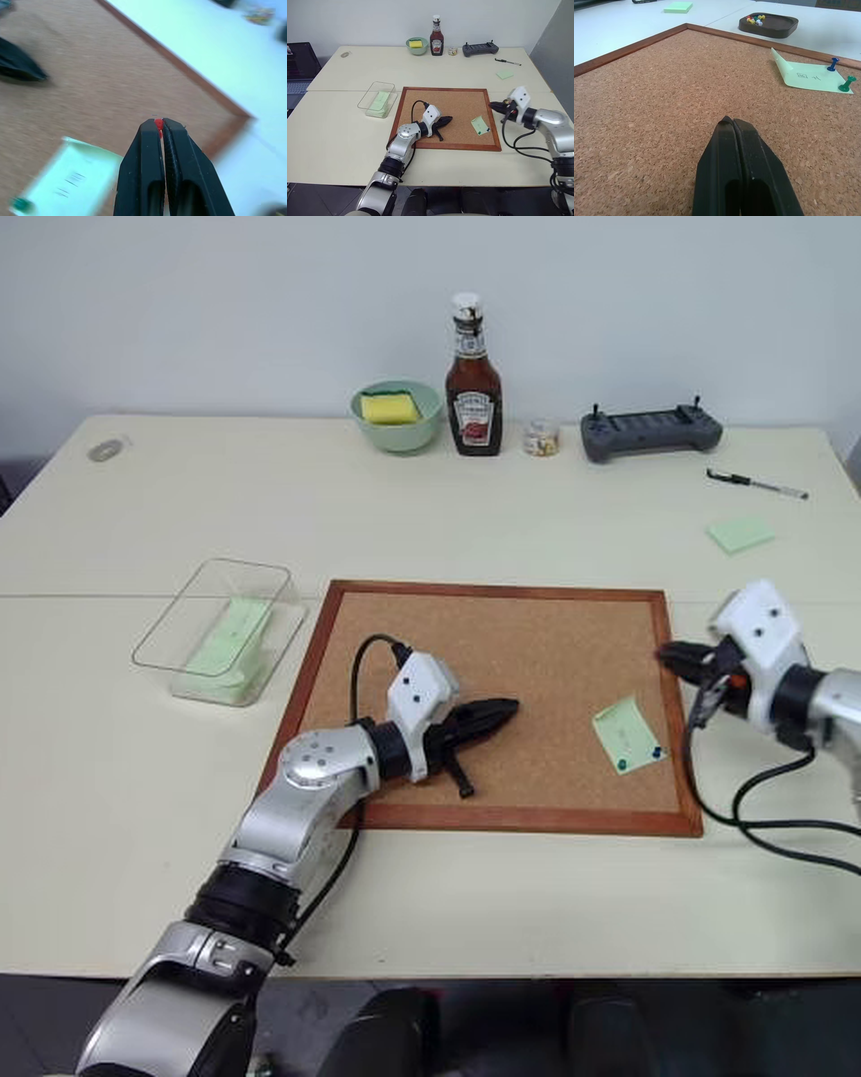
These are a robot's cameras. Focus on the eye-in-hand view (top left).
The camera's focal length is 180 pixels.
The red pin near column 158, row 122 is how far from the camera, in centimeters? roughly 9.7 cm
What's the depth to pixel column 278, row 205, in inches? roughly 7.1 in
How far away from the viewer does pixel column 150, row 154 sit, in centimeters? roughly 6.8 cm
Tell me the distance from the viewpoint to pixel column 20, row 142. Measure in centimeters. roughly 15.9 cm
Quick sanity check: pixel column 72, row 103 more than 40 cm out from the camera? no
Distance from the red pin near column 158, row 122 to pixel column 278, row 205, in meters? roughly 0.173 m
